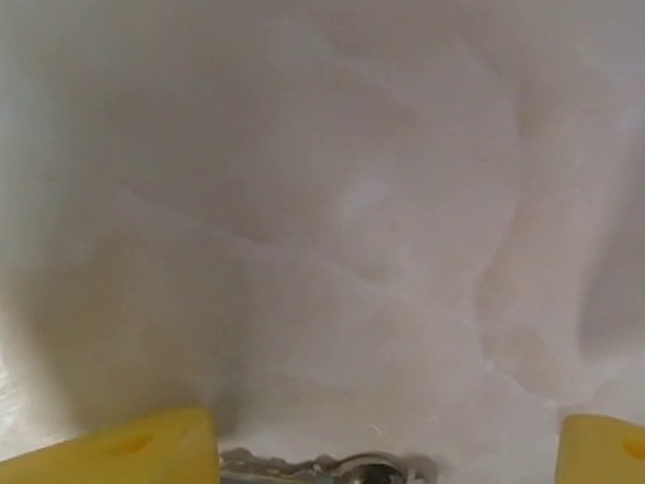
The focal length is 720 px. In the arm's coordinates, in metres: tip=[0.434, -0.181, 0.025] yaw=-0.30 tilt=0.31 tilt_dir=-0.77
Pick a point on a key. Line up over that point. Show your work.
Key: at (290, 475)
Spot straight below the gripper: (373, 398)
Gap right in the image ~ -0.012 m
Gap up in the image ~ -0.014 m
Image right, in the arm's axes = (cos(yaw), sin(yaw)) = (cos(-0.30), sin(-0.30)) = (0.955, -0.296)
Image up, in the arm's axes = (-sin(yaw), cos(yaw)) = (0.296, 0.955)
Move = gap right * image right + gap up * image up = -0.012 * (0.955, -0.296) + (-0.014) * (0.296, 0.955) = (-0.016, -0.010) m
Goal = tip + move = (0.434, -0.181) + (-0.016, -0.010) = (0.418, -0.191) m
Length of the move = sqrt((-0.016)**2 + (-0.010)**2) = 0.019 m
Lined up to begin with (within 0.02 m)? 0.019 < 0.02, so yes
